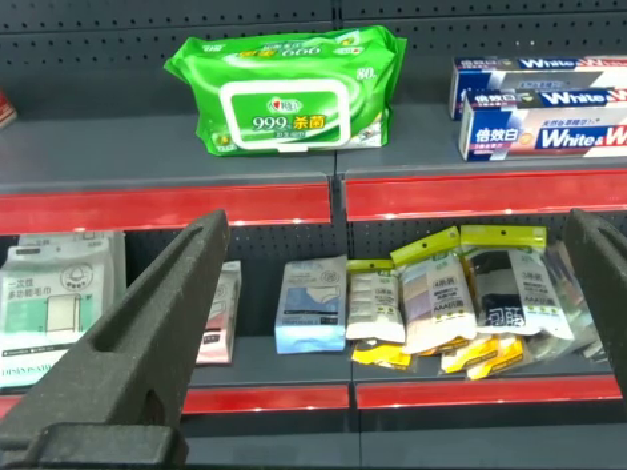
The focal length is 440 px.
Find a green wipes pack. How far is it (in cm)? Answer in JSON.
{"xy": [296, 88], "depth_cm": 39.0}
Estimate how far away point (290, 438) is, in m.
1.01
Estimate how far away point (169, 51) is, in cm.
63.3
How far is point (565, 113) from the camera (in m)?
0.40
